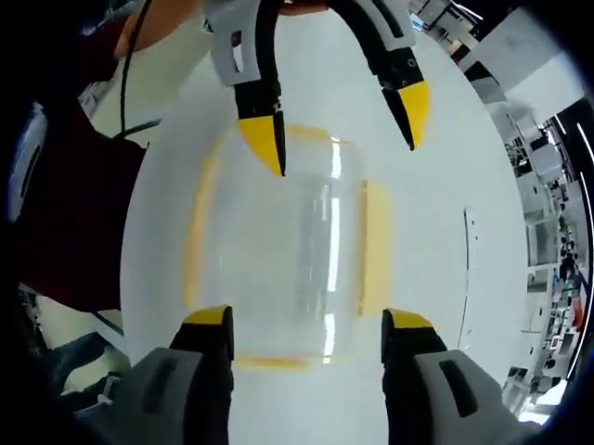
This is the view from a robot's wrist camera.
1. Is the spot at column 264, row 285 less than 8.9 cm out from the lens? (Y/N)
N
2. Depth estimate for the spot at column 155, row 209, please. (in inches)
7
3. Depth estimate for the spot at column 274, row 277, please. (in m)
0.21
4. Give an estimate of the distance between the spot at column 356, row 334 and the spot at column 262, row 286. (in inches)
5
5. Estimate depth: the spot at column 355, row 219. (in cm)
24
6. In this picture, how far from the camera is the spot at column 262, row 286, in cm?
20
